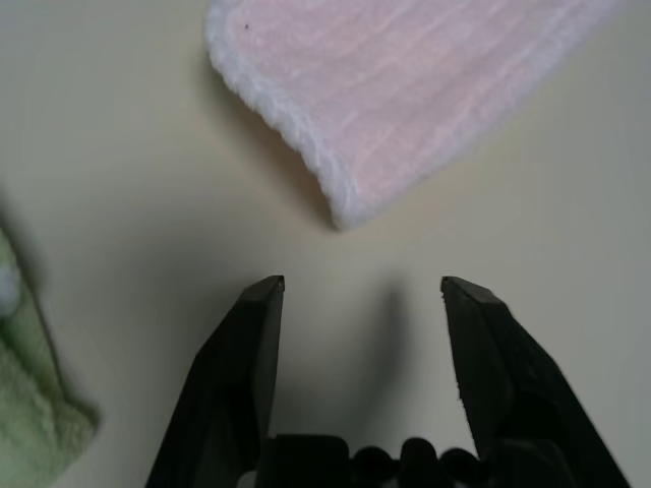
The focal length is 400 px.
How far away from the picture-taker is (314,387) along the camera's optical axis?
0.467 feet

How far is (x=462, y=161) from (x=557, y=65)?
0.077 m

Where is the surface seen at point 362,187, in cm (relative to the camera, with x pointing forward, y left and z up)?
(14.6, -1.4, 2.1)

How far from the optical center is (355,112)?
159 millimetres

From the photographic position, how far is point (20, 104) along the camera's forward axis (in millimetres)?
161

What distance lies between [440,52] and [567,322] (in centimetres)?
12.9

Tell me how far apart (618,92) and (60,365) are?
0.890ft

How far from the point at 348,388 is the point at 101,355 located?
0.087 m

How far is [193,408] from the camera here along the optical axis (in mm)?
65

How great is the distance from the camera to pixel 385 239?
0.161 meters

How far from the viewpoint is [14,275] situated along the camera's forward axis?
5.37 inches

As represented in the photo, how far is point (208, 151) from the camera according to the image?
6.44 inches

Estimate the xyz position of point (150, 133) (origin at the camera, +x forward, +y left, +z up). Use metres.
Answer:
(0.163, 0.072, 0.046)

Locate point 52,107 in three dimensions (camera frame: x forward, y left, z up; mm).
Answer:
(162, 112, 57)

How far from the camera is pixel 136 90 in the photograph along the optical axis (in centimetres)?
16.8

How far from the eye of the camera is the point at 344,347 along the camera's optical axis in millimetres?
148

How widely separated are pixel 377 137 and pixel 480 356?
0.097 m

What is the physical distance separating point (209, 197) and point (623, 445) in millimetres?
184
